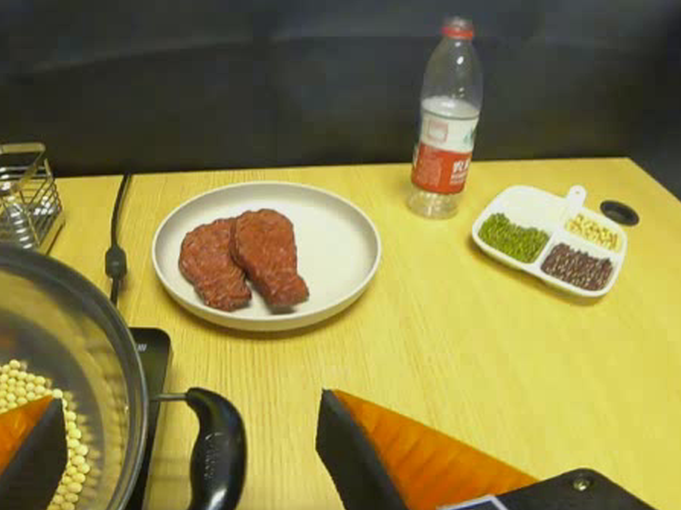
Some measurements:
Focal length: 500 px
The spot at pixel (518, 277) sits 0.46 m from the camera.
Of the spot at pixel (195, 146) and the spot at pixel (334, 245), the shallower in depth is the spot at pixel (334, 245).
In this image, the depth of the spot at pixel (150, 215) is roughly 0.50 m.
Straight-line distance, the spot at pixel (518, 277) to the spot at pixel (334, 245): 0.19 m.
The spot at pixel (328, 151) has a depth from the camera of 0.62 m.
Seen from the camera, the spot at pixel (108, 49) lies at a depth of 0.46 m.
Straight-line distance, the spot at pixel (328, 151) to the spot at pixel (150, 215): 0.25 m.
